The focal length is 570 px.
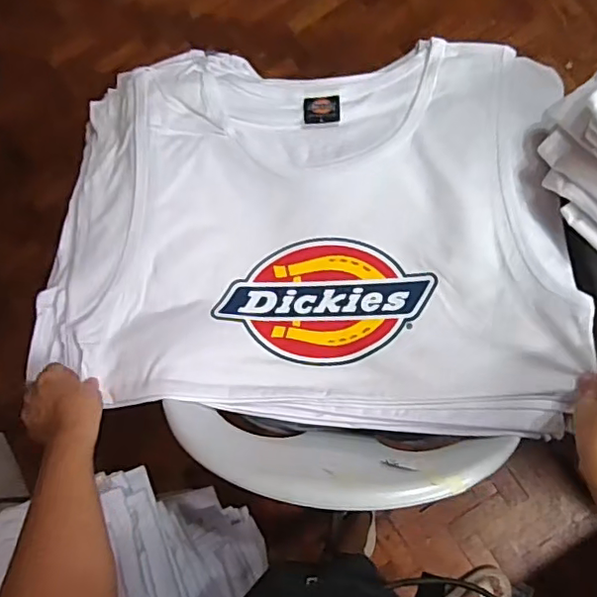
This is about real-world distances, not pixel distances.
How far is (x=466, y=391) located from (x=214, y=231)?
319mm

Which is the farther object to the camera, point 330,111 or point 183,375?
point 330,111

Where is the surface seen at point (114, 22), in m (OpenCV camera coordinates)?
(-0.458, -0.686, 1.538)

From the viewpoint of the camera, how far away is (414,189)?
608mm

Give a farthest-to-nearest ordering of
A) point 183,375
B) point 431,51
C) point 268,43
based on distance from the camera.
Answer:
point 268,43 > point 431,51 > point 183,375

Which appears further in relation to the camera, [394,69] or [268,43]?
[268,43]

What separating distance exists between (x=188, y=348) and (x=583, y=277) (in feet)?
1.426

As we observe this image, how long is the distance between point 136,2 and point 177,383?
132.1 centimetres

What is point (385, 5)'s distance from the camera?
1.470 metres

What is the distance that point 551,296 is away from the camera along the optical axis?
51.7cm

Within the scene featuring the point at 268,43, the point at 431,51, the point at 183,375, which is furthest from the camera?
the point at 268,43

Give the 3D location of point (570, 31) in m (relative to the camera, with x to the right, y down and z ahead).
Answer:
(0.645, -0.627, 1.380)

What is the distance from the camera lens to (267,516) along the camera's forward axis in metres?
1.174

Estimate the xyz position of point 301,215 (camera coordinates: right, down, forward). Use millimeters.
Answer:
(4, -90, 642)

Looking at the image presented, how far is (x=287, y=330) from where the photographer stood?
62.3cm

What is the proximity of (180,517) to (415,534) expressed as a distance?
0.593 metres

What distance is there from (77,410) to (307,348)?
0.234 m

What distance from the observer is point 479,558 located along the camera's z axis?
1.129 meters

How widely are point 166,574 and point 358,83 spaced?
580 millimetres

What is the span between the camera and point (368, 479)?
0.487m

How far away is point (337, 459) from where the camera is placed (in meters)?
0.524

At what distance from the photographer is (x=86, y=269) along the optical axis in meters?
0.632
